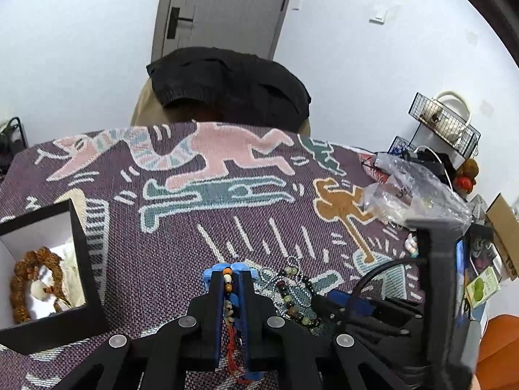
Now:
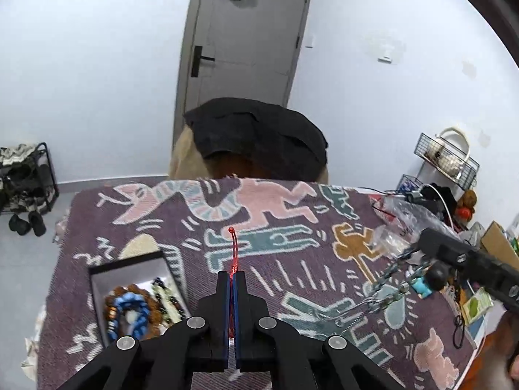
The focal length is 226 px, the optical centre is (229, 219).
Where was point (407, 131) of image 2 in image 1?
[402, 93]
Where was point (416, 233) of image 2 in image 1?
[416, 196]
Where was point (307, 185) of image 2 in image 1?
[282, 133]
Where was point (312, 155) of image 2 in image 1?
[292, 106]
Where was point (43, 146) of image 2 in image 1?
[16, 121]
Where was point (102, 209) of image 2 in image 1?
[39, 166]
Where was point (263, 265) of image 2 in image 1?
[215, 223]
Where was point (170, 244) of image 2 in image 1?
[100, 198]
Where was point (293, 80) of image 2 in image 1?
[277, 43]
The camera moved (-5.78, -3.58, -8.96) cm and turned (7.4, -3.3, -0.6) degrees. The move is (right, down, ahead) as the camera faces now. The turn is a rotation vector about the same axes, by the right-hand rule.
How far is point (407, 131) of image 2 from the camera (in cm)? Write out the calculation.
In image 1: (402, 93)
Lens distortion: too large to triangulate
Depth ≈ 74.1 cm
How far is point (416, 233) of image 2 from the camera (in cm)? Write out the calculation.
In image 1: (416, 196)
Lens distortion: too large to triangulate
Depth ≈ 39.8 cm
